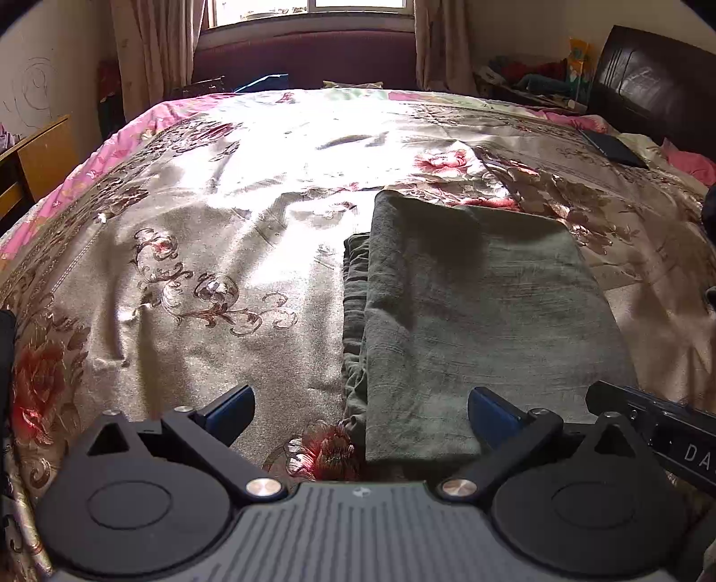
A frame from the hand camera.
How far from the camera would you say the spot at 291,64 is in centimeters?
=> 155.0 cm
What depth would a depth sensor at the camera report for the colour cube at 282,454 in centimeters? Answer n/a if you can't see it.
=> n/a
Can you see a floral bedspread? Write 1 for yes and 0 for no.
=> 1
